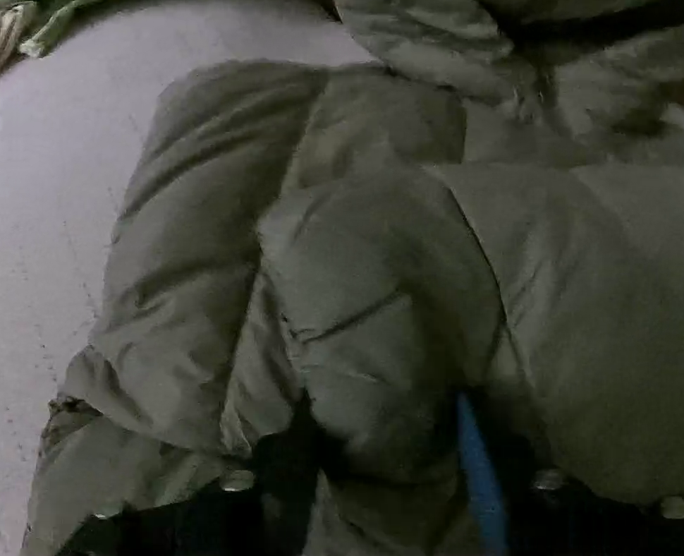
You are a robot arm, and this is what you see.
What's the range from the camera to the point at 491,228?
about 12.4 centimetres
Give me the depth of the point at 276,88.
about 18.8 centimetres
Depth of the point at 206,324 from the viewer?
about 13.5 centimetres
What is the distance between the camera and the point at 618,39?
about 23.8 centimetres
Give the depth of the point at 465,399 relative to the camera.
about 10.9 centimetres
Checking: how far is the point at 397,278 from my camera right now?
about 11.4 centimetres
